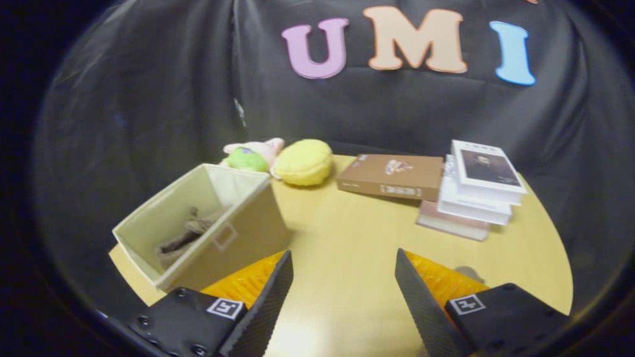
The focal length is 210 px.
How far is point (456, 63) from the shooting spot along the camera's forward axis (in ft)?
1.613

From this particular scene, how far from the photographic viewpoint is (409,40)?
52.1 centimetres

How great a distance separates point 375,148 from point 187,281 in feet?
2.631

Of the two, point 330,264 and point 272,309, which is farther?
point 330,264

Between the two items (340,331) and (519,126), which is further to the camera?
(519,126)

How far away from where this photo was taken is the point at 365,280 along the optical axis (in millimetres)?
313

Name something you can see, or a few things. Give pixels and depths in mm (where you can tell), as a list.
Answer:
- table (348, 256): 366 mm
- storage box (204, 227)

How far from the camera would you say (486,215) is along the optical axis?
1.044 feet

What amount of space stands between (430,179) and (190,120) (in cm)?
92.8

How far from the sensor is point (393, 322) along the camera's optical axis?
231 millimetres

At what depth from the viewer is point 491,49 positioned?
38.3 cm

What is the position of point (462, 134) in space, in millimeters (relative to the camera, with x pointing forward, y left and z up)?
(622, -522, 186)

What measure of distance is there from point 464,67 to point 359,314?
83.3cm

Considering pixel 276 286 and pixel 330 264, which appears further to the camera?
pixel 330 264

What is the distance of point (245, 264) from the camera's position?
301 millimetres

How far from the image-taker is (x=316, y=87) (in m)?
0.788

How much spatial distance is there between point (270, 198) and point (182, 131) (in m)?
0.688

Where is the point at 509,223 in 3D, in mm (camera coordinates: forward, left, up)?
(336, -449, -129)
